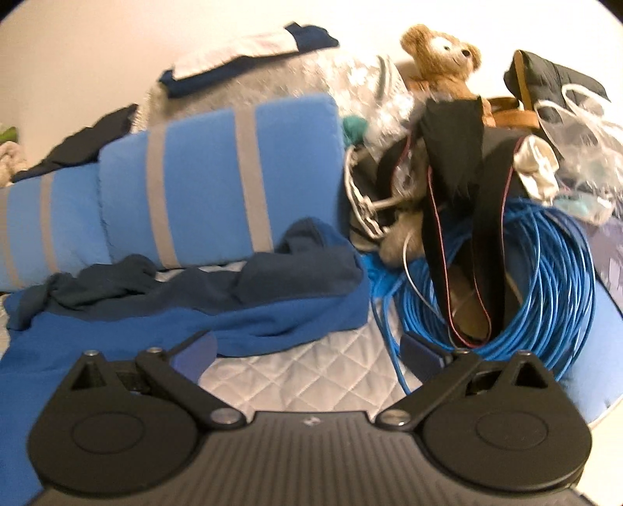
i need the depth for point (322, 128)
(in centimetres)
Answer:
53.4 cm
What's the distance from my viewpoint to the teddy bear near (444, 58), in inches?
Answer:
22.6 in
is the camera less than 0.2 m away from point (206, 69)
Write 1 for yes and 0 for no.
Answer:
0
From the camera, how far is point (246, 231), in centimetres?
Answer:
58.7 cm
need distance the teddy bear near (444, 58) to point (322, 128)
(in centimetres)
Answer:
43.0 cm
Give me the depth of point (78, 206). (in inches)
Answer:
22.6 in
